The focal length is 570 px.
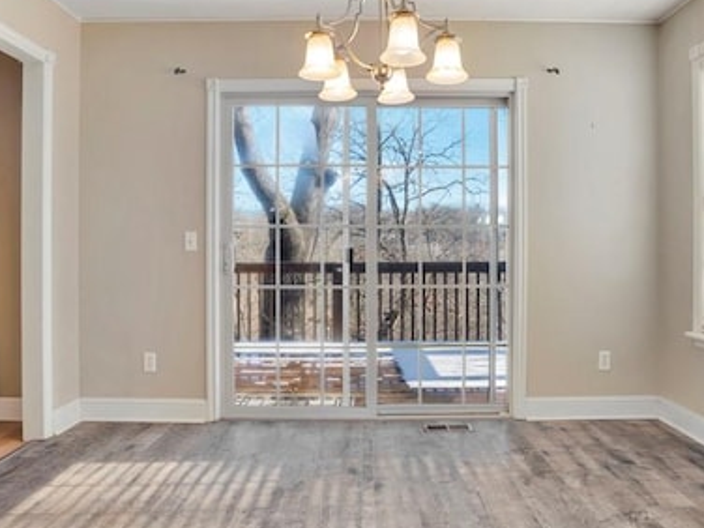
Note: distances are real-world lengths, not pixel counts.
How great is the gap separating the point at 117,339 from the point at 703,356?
11.9 ft

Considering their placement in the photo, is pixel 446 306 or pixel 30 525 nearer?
pixel 30 525

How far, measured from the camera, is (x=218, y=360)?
3814 mm

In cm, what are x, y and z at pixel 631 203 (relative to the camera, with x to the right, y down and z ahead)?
(186, -41, 375)

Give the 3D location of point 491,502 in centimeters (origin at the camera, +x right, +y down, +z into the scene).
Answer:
(63, 107, 257)

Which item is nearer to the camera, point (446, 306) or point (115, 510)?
point (115, 510)

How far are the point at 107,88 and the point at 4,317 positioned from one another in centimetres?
165

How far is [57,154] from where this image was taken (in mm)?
3521

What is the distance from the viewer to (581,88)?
3.71 metres

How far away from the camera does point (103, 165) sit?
377 centimetres

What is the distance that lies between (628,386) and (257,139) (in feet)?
9.77

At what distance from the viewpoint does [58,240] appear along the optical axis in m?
3.56

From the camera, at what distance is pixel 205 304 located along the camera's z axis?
3.76m

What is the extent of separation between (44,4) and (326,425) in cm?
308

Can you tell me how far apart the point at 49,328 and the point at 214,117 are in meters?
1.65

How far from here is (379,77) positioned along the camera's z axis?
2116mm

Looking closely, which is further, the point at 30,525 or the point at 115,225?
the point at 115,225

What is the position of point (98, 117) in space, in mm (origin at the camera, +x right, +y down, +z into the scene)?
(-1674, -974, 3764)

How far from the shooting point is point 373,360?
3.86 meters

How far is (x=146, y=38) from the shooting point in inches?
147

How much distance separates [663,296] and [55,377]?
3.89 meters
